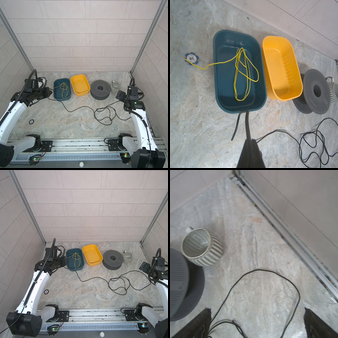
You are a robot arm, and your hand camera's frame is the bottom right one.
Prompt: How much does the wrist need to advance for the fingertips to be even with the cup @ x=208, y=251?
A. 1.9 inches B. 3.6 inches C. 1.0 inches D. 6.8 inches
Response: D

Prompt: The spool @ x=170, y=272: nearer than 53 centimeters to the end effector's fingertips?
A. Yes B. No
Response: A

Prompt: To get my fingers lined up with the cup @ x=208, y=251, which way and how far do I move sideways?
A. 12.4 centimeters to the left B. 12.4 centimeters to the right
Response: A

